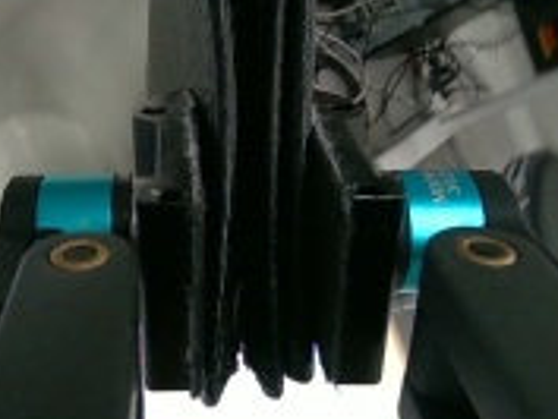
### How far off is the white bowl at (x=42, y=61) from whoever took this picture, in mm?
Depth: 249 mm.

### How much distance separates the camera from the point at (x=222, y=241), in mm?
The depth is 91 mm.

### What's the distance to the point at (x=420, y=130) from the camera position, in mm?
It's roughly 1740 mm from the lens.

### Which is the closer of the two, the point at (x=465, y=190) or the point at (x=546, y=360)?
It's the point at (x=546, y=360).

